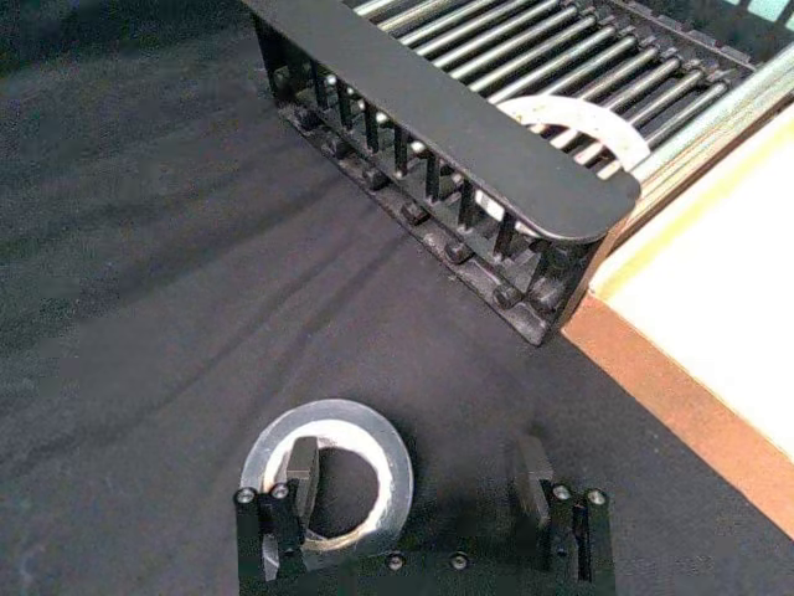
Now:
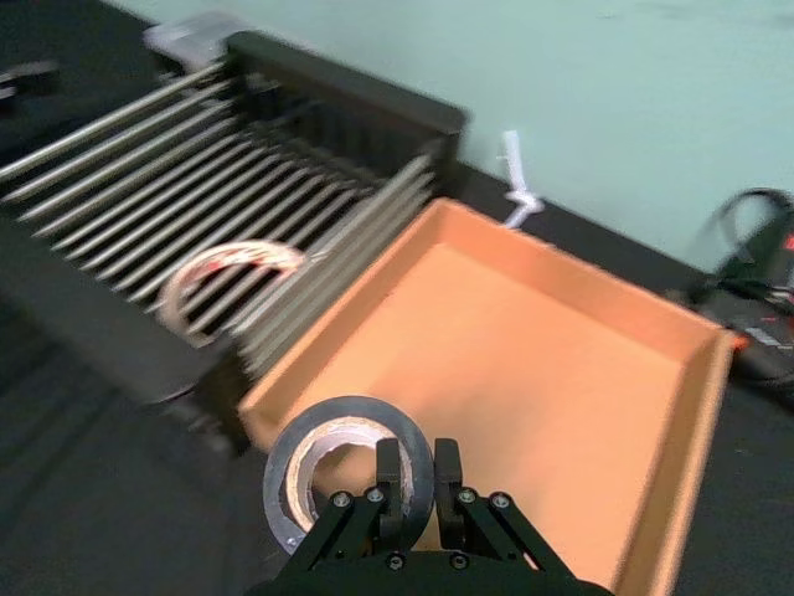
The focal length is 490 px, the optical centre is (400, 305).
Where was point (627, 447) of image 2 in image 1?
out of view
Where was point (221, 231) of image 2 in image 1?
[519, 83]
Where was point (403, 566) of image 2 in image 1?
on the gripper
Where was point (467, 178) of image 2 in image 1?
out of view
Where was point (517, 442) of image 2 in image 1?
out of view
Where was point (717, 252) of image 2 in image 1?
out of view
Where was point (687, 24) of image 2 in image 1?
out of view
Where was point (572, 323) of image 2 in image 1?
out of view
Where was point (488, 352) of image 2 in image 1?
out of view
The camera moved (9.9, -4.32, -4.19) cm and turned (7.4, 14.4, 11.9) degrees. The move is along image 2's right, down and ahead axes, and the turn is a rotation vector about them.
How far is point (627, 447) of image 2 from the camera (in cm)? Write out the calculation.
Same point in image 1: out of view, so can't triangulate
Depth: about 27.6 cm
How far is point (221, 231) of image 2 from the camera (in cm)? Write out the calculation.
Same point in image 1: (519, 83)
Lens distortion: small
With the camera's turn undone = (519, 83) rotated by (-7.4, -14.4, -11.9) degrees = (353, 152)
Shift in x = 353 - 221 = 132 px
Pixels from centre = 353 - 400 = -47 px
Depth = (focal length * move right - pixels from centre * move ahead) / shift = (490 * 9.9 - (-47) * (-4.19)) / 132 = (4851 - 196.93) / 132 = 4654.07 / 132 = 35.3 cm
